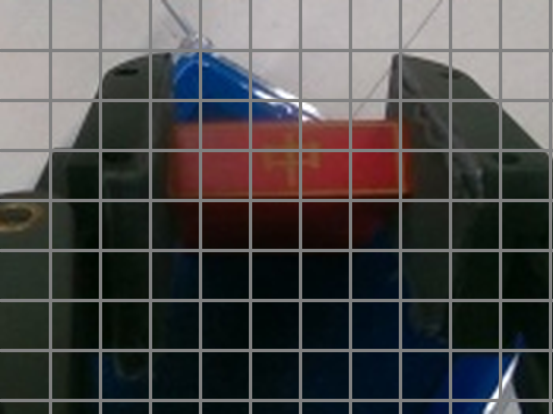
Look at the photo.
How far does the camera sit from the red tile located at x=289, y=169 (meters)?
0.103 m
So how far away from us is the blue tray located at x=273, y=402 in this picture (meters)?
0.121 m
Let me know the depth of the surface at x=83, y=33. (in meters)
0.161 m
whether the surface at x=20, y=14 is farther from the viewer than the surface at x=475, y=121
Yep
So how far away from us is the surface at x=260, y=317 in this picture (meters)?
0.125 m
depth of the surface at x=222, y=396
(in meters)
0.122 m
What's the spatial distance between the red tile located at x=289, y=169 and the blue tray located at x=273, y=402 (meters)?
0.044 m
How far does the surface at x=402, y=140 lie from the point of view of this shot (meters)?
0.106 m
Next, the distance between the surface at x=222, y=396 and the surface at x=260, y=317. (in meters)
0.015 m
